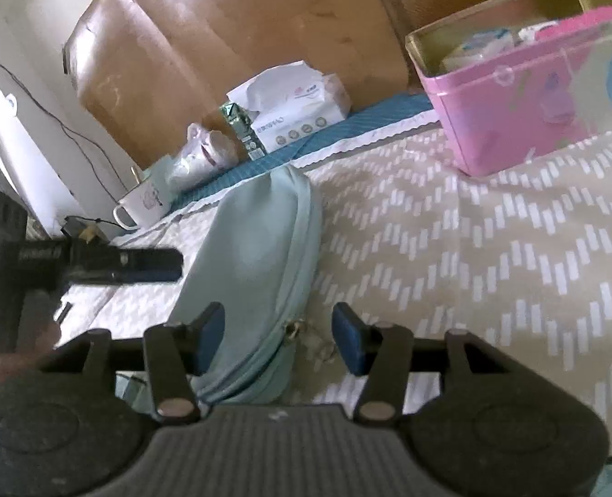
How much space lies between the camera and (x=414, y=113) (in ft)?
1.10

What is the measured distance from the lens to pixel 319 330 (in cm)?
17.3

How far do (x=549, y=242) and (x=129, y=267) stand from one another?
0.21m

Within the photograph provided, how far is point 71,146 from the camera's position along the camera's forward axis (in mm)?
771

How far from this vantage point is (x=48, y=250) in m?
0.15

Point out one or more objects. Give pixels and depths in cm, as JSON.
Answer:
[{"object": "white mug", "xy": [142, 206], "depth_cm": 58.5}, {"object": "pink box", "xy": [535, 97], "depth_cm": 14.8}]

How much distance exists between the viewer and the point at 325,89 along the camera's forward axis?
45.6 centimetres

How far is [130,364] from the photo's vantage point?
0.08 m

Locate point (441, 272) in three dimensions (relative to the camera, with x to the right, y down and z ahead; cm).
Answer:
(6.6, 1.2, 15.5)

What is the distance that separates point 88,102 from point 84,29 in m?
0.20

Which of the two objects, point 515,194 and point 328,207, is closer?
point 515,194

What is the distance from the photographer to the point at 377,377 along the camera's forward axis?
71mm

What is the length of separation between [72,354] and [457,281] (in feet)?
0.49

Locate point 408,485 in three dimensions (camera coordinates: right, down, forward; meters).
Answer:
(0.016, 0.035, 0.040)

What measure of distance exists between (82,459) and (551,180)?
21.4cm

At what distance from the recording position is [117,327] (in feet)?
1.03

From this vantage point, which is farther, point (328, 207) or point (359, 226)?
point (328, 207)
